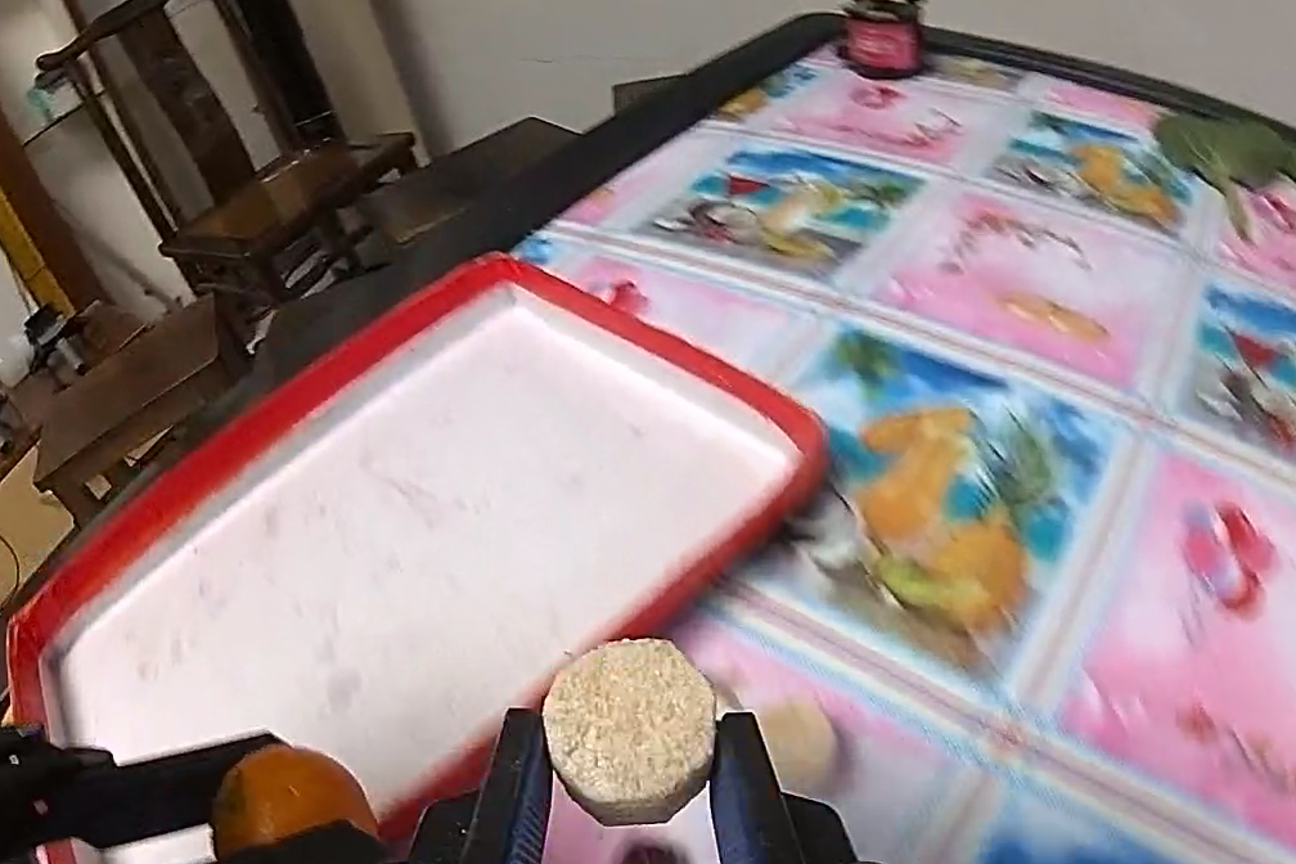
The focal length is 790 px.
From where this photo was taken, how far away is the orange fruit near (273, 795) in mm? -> The camera is 141 mm from the orange fruit near (273, 795).
